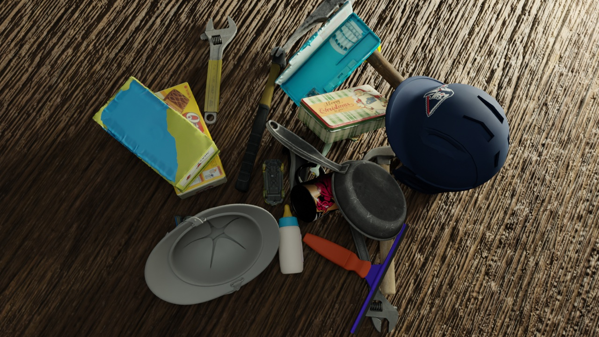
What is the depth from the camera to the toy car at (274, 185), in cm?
94.8
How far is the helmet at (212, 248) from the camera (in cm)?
87.2
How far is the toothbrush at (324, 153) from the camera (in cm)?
93.9
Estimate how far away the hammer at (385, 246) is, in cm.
95.6
